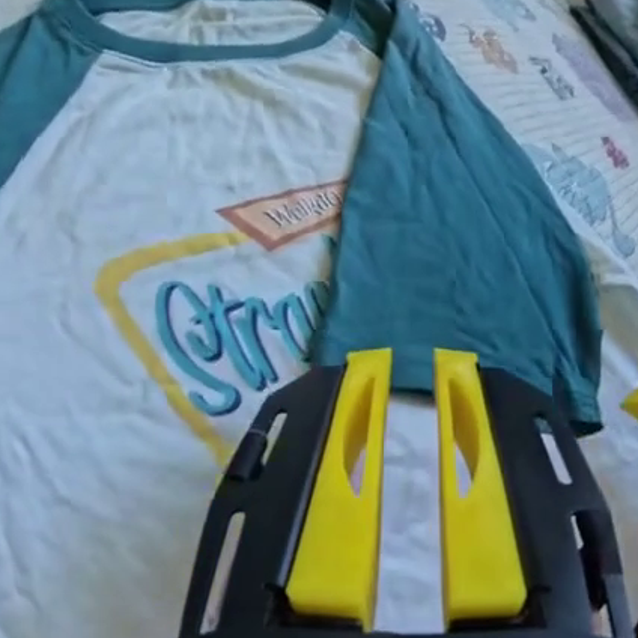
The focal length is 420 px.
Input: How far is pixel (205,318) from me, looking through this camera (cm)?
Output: About 20.4 cm.
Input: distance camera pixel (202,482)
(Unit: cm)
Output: About 17.9 cm.
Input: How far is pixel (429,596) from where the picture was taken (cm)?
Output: About 18.5 cm.
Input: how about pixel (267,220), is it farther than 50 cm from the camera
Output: Nope.
